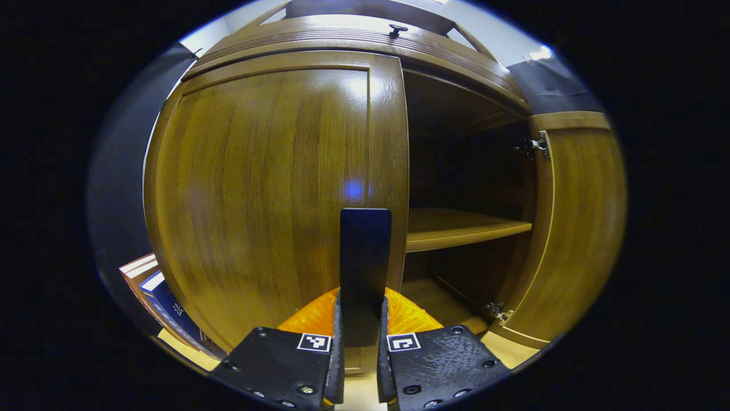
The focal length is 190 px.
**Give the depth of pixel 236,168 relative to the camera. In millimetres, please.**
approximately 120 millimetres

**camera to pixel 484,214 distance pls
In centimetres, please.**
approximately 34.0 centimetres

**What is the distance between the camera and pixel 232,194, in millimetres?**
approximately 123 millimetres

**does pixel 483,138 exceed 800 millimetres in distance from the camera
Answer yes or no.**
no

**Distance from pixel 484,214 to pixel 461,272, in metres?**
approximately 0.201 metres

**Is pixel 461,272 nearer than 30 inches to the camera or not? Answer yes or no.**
yes

